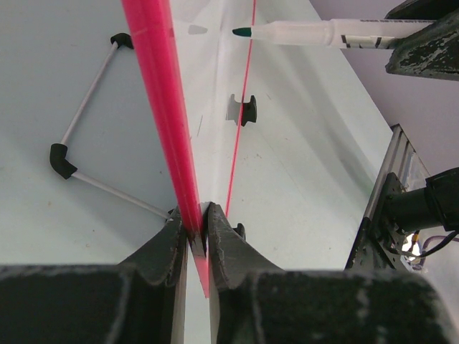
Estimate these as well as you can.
1. How far should the hand move laterally to line up with the marker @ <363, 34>?
6.3 centimeters to the right
2. how far till the fingertips are even with the marker
about 3.3 centimeters
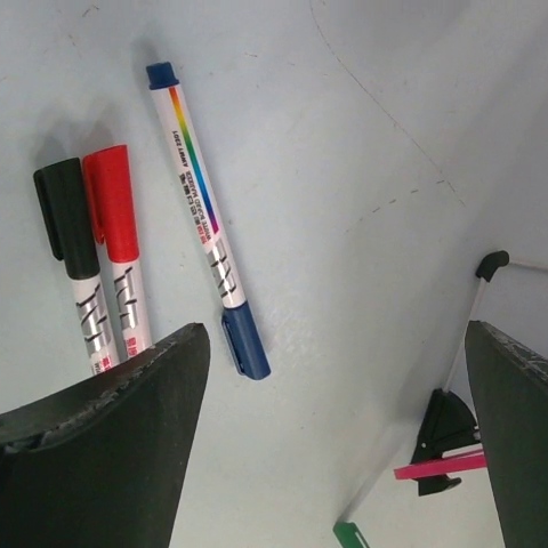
3. How far should the hand move laterally to line up with the cap @ <58, 179>?
9.1 centimeters to the left
4. how far till the fingertips are even with the cap @ <58, 179>
about 4.5 centimeters
